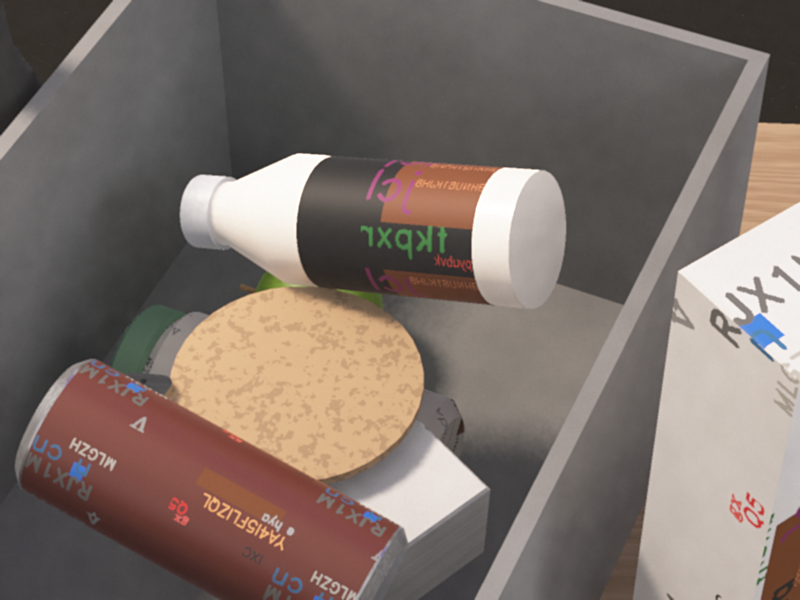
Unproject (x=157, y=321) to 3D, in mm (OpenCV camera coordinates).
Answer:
(-104, 9, 903)

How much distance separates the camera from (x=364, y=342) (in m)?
0.824

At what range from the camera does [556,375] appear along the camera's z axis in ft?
3.152

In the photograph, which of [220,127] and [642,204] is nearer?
[642,204]

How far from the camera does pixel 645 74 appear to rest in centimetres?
88.3

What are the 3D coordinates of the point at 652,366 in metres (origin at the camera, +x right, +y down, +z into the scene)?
(0.098, 0.026, 0.824)

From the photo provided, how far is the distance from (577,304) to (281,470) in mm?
290

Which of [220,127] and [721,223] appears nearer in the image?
[721,223]

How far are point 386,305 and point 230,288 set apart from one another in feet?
0.245

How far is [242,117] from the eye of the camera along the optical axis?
39.78 inches

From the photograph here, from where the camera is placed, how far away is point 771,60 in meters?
1.420

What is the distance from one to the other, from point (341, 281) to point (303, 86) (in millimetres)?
177

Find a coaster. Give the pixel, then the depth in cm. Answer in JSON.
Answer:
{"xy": [304, 378], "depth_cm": 81.2}

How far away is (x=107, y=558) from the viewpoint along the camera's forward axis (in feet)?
2.934

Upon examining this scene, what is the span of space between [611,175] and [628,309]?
0.179 m

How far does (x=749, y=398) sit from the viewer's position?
62.0 centimetres

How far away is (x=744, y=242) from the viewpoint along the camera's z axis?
2.062 ft
